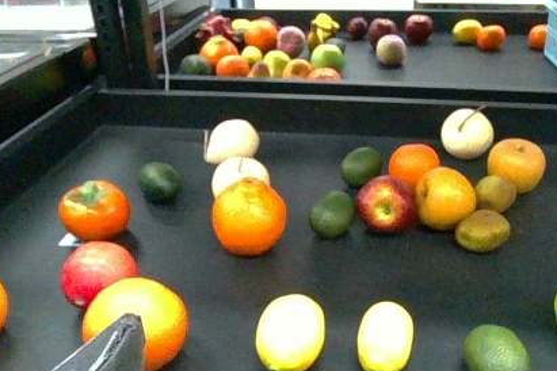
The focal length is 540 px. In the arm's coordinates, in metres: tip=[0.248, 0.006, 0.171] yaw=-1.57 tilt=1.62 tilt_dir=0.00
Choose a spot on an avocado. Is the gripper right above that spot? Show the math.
Avocado: pixel (496, 360)
Where the gripper would land: below the image
Offset right in the image ≈ 0.150 m
Offset up in the image ≈ 0.300 m
Image right, in the arm's axes = (cos(yaw), sin(yaw)) = (cos(-1.57), sin(-1.57)) = (0.001, -1.000)
Image up, in the arm's axes = (-sin(yaw), cos(yaw)) = (1.000, 0.001)
Move = offset right · image right + offset up · image up = 0.150 · (0.001, -1.000) + 0.300 · (1.000, 0.001) = (0.300, -0.150) m
Target = tip + move = (0.248, 0.006) + (0.300, -0.150) = (0.548, -0.144) m
Distance to move = √(0.300² + (-0.150)²) = 0.335 m
Lined up (within 0.02 m)? 0.335 ≥ 0.02, so no
